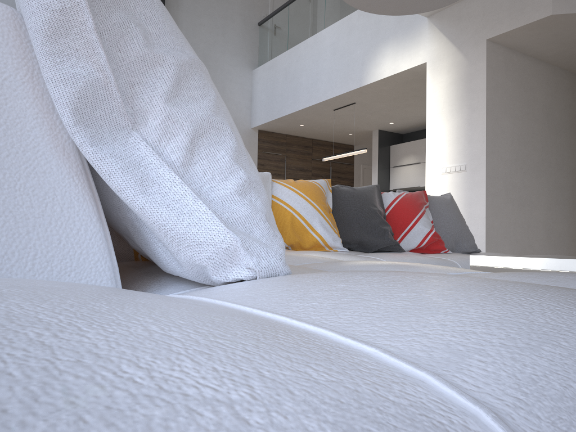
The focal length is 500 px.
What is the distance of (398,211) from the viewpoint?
114 inches

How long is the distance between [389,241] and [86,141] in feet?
7.54

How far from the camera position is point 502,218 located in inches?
193

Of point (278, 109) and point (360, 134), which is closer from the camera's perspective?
point (278, 109)

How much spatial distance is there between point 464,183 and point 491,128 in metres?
0.58

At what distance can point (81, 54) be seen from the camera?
0.52m

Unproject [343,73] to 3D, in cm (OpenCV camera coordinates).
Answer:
(75, -192, 673)

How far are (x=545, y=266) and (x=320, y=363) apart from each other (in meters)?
1.39

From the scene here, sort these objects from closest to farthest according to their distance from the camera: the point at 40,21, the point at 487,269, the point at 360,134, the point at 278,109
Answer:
1. the point at 40,21
2. the point at 487,269
3. the point at 278,109
4. the point at 360,134

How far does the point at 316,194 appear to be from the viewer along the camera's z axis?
2.58m

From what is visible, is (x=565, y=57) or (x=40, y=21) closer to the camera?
(x=40, y=21)

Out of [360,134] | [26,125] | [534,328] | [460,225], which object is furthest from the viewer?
[360,134]

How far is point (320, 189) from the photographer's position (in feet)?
8.64

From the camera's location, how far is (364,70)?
20.9 ft

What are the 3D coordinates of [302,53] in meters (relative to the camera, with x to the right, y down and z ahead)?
(0.22, -2.48, 7.61)

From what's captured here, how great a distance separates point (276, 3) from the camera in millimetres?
9274

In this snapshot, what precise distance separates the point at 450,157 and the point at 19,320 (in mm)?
5309

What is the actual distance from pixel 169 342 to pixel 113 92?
1.37ft

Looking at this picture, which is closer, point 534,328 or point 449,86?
point 534,328

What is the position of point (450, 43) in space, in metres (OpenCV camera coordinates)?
(1.70, -1.81, 5.23)

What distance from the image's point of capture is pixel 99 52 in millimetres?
515

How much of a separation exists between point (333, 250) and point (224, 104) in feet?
6.11

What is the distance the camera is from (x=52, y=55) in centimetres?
50
